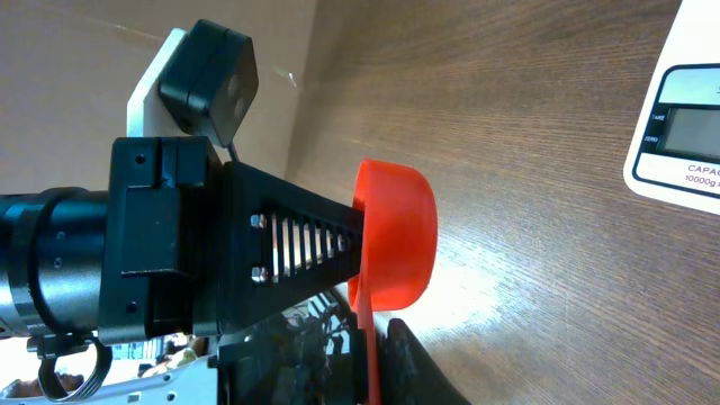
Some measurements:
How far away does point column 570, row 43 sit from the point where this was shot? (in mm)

245 mm

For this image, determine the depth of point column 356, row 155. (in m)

0.529 m

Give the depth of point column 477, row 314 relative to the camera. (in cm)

29.2 cm

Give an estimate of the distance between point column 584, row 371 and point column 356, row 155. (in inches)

15.0 in

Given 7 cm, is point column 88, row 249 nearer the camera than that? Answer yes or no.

no

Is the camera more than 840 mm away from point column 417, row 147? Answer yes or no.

no

